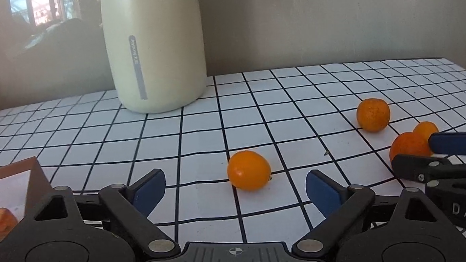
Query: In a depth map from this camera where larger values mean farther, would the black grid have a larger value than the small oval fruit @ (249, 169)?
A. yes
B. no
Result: A. yes
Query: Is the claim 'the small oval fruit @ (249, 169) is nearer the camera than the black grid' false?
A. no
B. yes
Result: A. no
